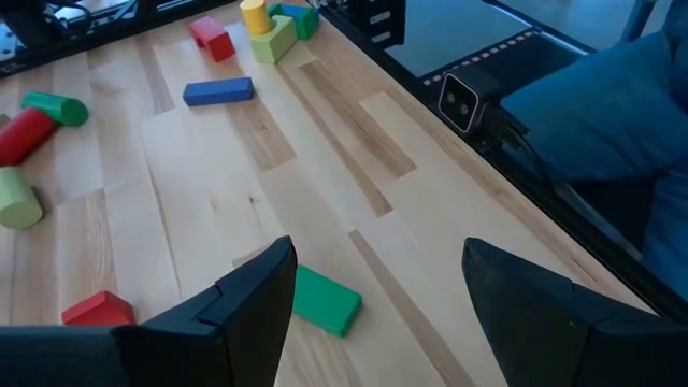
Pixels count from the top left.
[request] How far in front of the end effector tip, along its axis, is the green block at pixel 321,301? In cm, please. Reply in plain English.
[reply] For the fingertips to be even with the green block at pixel 321,301, the arm must advance 9.8 cm.
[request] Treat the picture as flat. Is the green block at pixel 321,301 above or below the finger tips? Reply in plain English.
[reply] The green block at pixel 321,301 appears below the finger tips in the picture.
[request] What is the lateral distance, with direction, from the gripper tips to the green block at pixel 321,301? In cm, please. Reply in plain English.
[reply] The lateral offset of the green block at pixel 321,301 from the gripper fingertips is 2.8 cm left.
